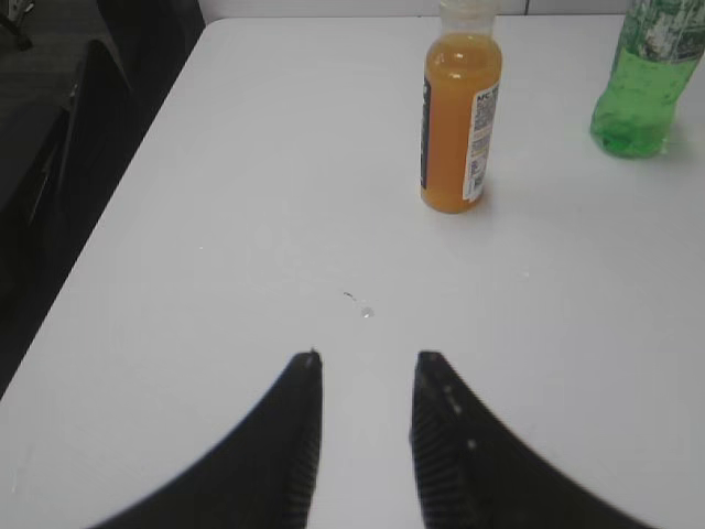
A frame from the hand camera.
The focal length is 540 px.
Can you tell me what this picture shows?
A robot gripper's dark fingers point over a white table holding a bottle of orange-brown liquid and a green bottle.

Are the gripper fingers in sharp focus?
No, they look blurry.

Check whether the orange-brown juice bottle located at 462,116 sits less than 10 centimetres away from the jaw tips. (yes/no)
no

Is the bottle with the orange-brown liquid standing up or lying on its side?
It is standing upright.

